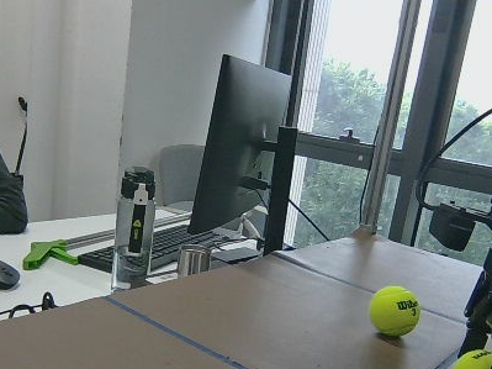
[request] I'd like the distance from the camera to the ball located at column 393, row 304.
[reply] 75.7 cm
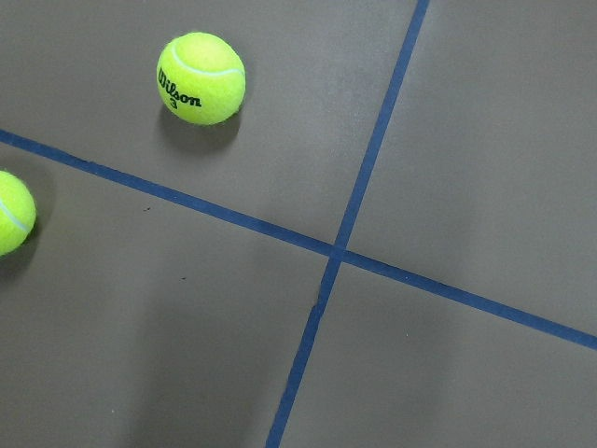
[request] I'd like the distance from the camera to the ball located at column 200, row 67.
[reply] 30.8 cm
